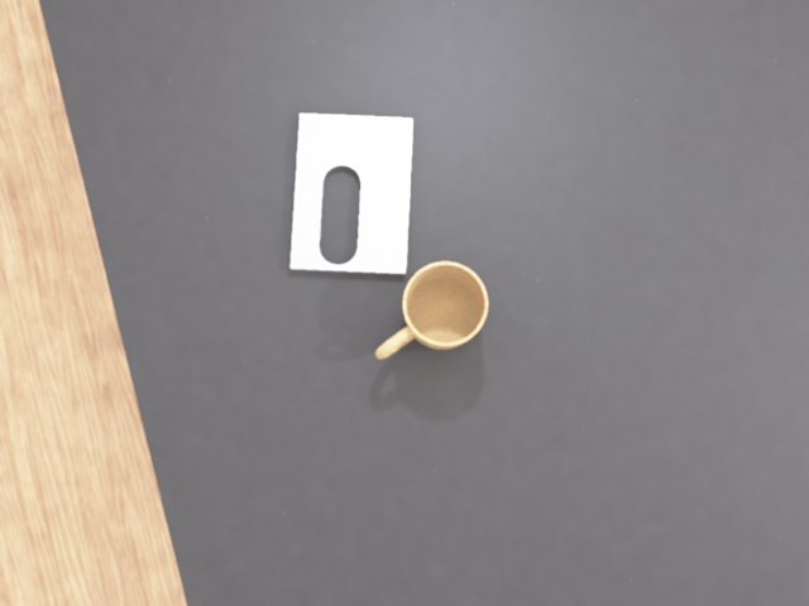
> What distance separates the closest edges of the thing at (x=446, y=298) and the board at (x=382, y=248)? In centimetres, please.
1.6 cm
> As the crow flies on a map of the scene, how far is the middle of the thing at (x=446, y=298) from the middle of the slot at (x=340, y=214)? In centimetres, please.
14.5 cm
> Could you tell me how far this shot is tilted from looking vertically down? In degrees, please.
8 deg
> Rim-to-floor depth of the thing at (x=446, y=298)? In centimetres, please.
7.1 cm
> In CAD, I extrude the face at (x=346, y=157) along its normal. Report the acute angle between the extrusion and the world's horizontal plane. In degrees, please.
90 deg
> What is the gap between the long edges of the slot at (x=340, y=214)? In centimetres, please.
4.1 cm
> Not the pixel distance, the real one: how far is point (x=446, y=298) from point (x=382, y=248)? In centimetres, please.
8.4 cm
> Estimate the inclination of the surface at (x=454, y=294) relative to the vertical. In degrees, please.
90 deg
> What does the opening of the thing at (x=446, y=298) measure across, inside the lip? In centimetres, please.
7.6 cm
